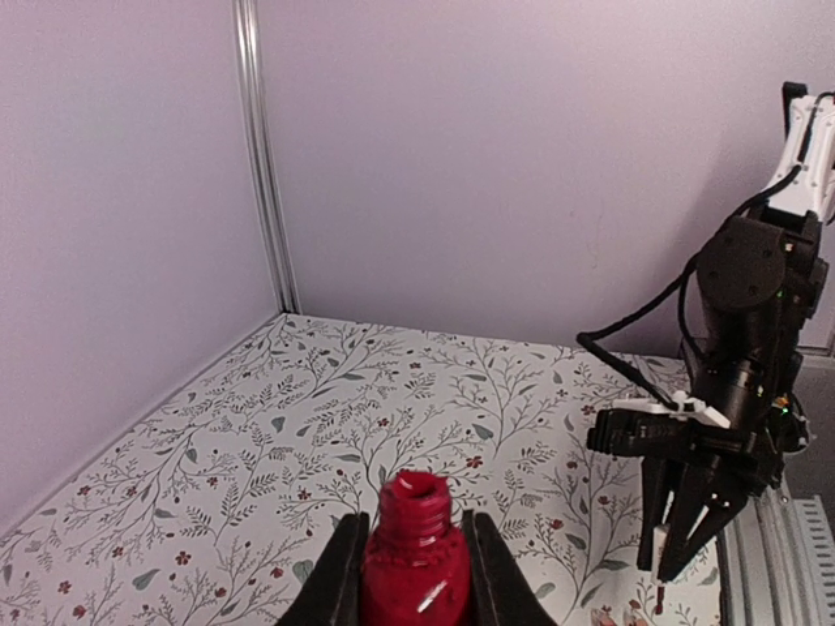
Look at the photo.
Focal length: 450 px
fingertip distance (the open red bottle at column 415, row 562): 29 mm
